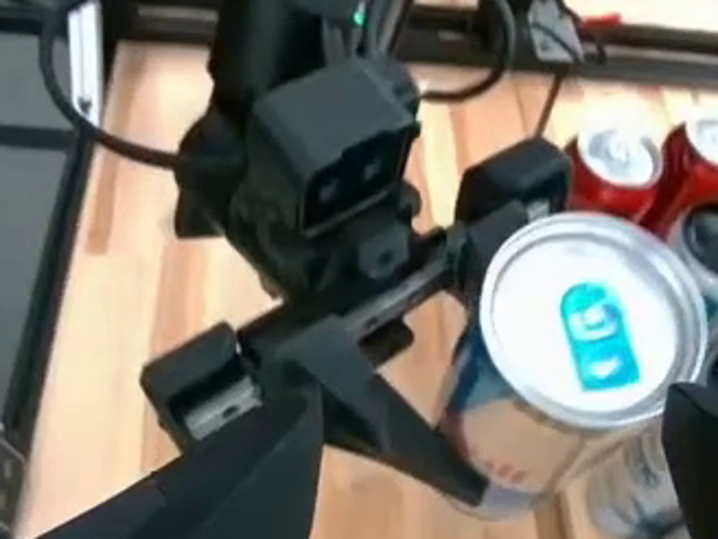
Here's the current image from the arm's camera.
Distance from camera: which is greater, the spot at pixel (445, 472) or the spot at pixel (128, 202)? Answer in a sentence.
=> Comparing the spot at pixel (445, 472) with the spot at pixel (128, 202), the object at greater depth is the spot at pixel (128, 202).
How far away does the spot at pixel (66, 515) sit from the point where this was shot? Answer in a sentence.
=> Measured from the camera, the spot at pixel (66, 515) is 440mm away.
Which one is closer up, the spot at pixel (292, 237) or the spot at pixel (88, 430)? Answer in a sentence.
=> Between the spot at pixel (292, 237) and the spot at pixel (88, 430), the one that comes first in depth is the spot at pixel (292, 237).
Are the camera and the spot at pixel (1, 224) separated by more than 2700mm? Yes or no?
=> No
What's the camera's distance to the spot at pixel (452, 121)? Answer in a sentence.
=> Seen from the camera, the spot at pixel (452, 121) lies at a depth of 673mm.
What's the distance between the spot at pixel (452, 121) and the spot at pixel (1, 224)? Answer in a sentence.
=> The straight-line distance between the spot at pixel (452, 121) and the spot at pixel (1, 224) is 1247mm.
